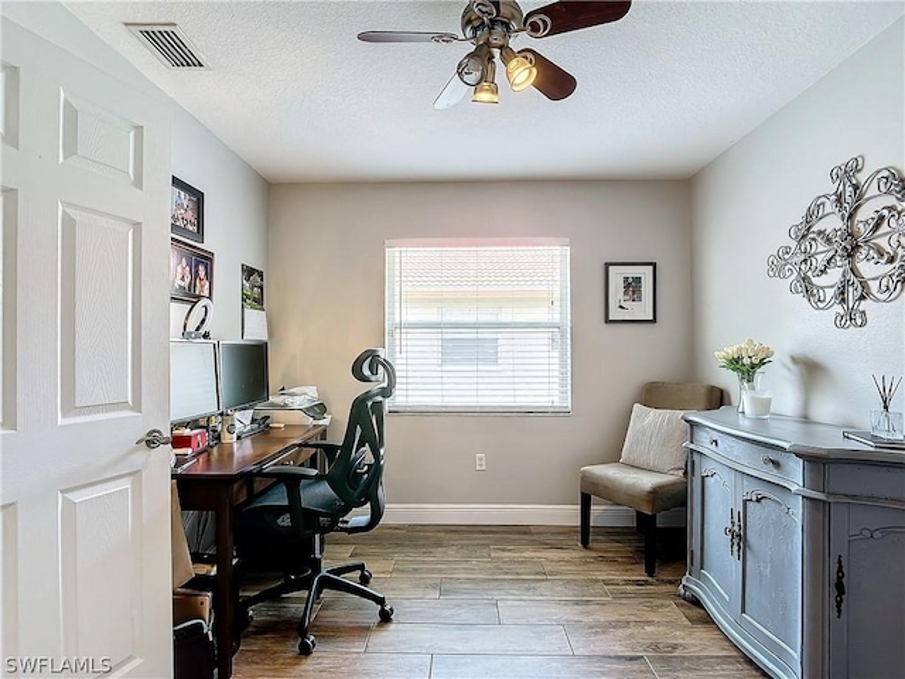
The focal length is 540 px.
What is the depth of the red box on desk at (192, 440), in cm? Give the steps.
Edges: (171, 441), (208, 440)
Physical size ≈ 16.5 cm
Size in pixels = √((208 - 171)² + (441 - 440)²) = 37 px
Distance from the camera = focal length × physical size / size in pixels = 540 × 16.5 / 37 = 240.8 cm
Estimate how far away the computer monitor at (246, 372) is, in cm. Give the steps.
Edges: (243, 340), (243, 409)
Physical size ≈ 38.2 cm
Size in pixels = 409 - 340 = 69 px
Distance from the camera = focal length × physical size / size in pixels = 540 × 38.2 / 69 = 299.0 cm
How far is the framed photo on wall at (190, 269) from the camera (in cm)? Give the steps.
Edges: (186, 241), (186, 301)
Physical size ≈ 30.5 cm
Size in pixels = 301 - 241 = 60 px
Distance from the camera = focal length × physical size / size in pixels = 540 × 30.5 / 60 = 274.5 cm
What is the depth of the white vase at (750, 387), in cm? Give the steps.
Edges: (758, 372), (739, 412)
Physical size ≈ 21.8 cm
Size in pixels = √((758 - 739)² + (412 - 372)²) = 44 px
Distance from the camera = focal length × physical size / size in pixels = 540 × 21.8 / 44 = 267.5 cm
